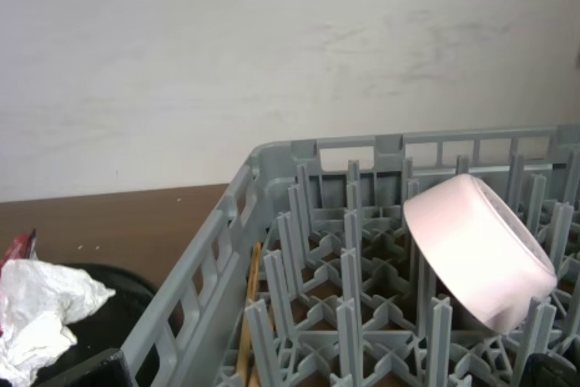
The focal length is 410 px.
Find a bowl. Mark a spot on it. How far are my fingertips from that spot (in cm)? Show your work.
Where the fingertips would meet: pixel (318, 371), depth ≈ 9.5 cm
Bowl: pixel (482, 254), depth ≈ 25.6 cm
Ahead = object depth - fingertip depth = 25.6 - 9.5 = 16.1 cm
Right of the fingertips ≈ 10.3 cm
Down from the fingertips ≈ -1.5 cm
Distance = √(ahead² + right² + down²) = √(16.1² + 10.3² + (-1.5)²) = 19.2 cm
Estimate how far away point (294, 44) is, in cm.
55.0
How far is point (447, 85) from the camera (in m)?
0.573
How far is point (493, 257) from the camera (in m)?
0.254
